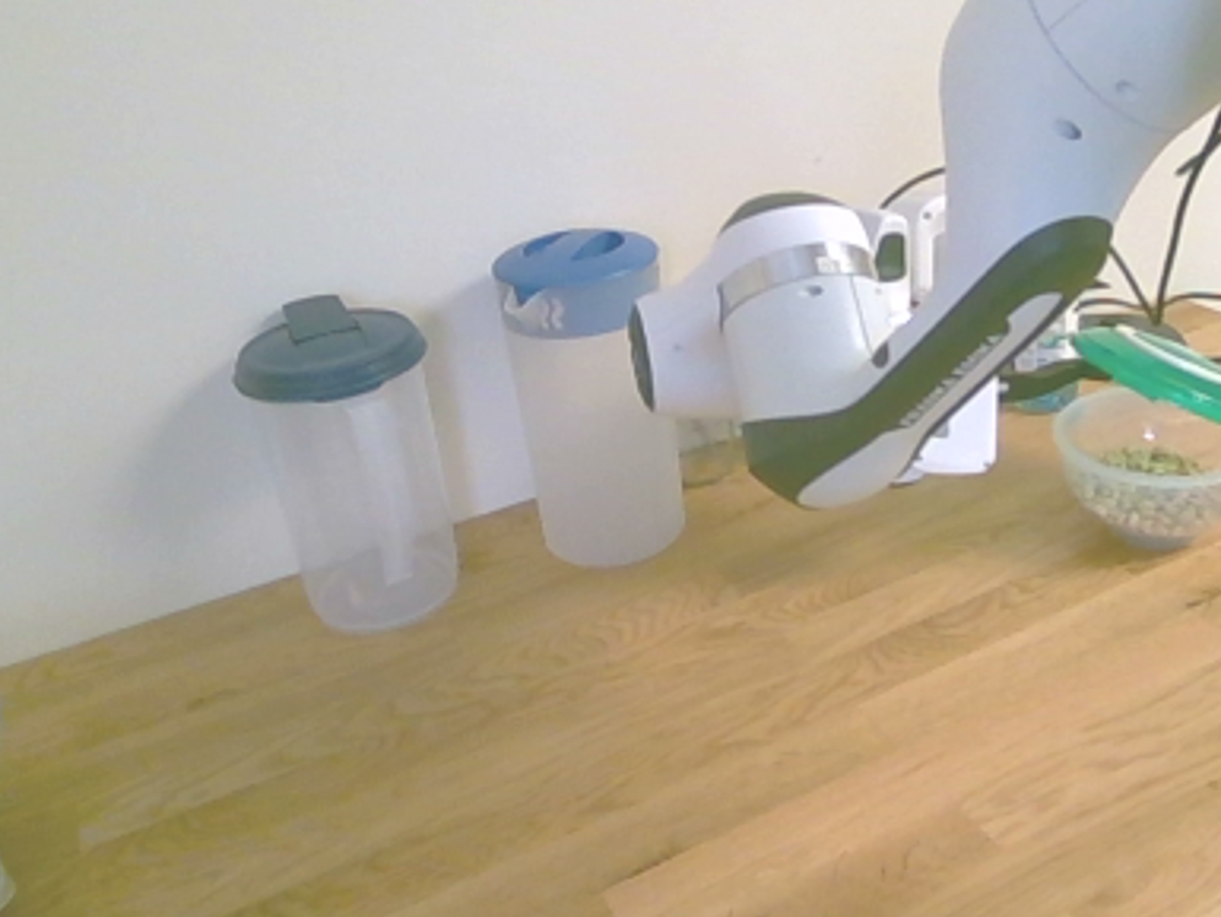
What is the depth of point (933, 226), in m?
0.821
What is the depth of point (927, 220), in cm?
81.6
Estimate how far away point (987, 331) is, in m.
0.577
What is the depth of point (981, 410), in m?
0.873
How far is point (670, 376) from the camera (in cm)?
75.4
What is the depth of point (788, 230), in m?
0.700
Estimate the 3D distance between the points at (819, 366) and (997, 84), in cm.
20.4
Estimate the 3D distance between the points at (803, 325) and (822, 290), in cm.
2.3
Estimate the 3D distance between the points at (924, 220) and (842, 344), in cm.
17.1
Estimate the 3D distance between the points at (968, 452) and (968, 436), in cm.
1.2
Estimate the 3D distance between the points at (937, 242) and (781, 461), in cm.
23.1
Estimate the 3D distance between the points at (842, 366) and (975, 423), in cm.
22.9
